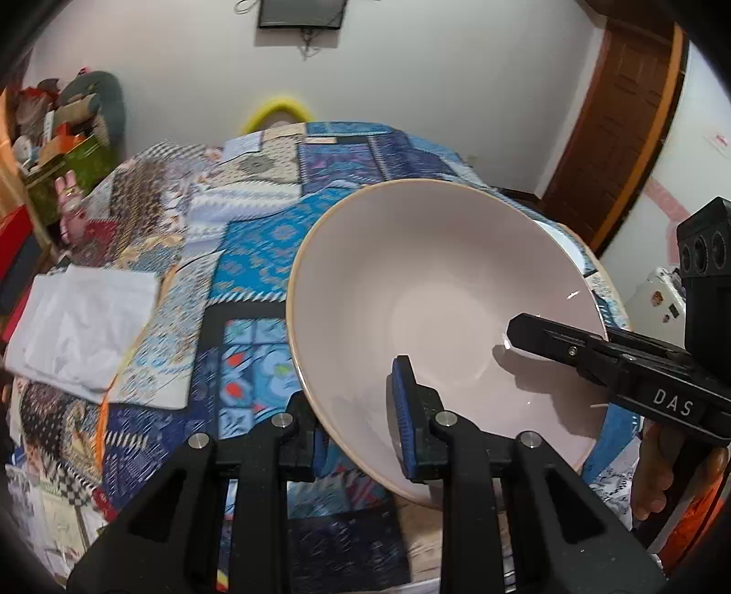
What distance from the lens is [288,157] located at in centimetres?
65.1

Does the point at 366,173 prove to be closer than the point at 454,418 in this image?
No

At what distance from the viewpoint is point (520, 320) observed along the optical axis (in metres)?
0.133

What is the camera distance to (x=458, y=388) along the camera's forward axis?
134 mm

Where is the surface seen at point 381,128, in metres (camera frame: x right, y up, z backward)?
(0.048, 0.521, -0.764)

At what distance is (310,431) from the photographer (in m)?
0.076

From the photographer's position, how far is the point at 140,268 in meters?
0.464

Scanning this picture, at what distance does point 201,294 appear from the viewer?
1.010 ft

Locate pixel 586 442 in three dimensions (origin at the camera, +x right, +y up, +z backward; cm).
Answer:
(9.8, -6.5, -8.2)

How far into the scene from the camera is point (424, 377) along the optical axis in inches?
5.23

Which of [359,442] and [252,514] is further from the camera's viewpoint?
[359,442]

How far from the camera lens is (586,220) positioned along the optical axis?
157.8 centimetres

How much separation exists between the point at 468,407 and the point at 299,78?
1.543 metres

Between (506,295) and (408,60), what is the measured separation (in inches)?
62.81

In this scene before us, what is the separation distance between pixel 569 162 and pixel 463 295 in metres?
2.403

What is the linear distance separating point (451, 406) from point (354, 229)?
0.097m

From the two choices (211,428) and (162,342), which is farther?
(162,342)

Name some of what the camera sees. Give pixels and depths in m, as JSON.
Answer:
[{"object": "pink bowl", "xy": [438, 311], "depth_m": 0.153}]
